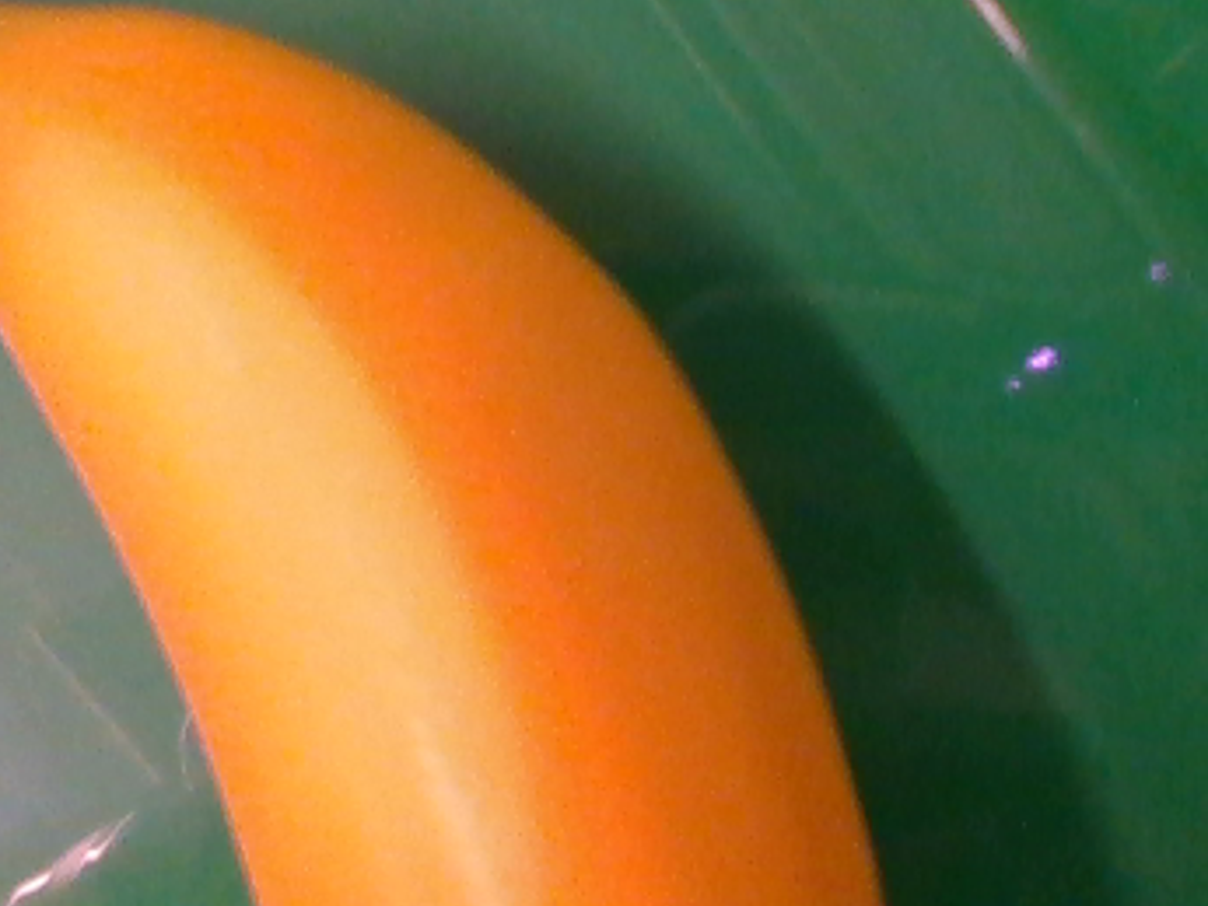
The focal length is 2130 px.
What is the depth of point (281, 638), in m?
0.118
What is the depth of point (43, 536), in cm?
15.4
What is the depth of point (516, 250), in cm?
12.7
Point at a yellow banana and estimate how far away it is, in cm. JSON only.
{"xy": [435, 533], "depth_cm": 11.6}
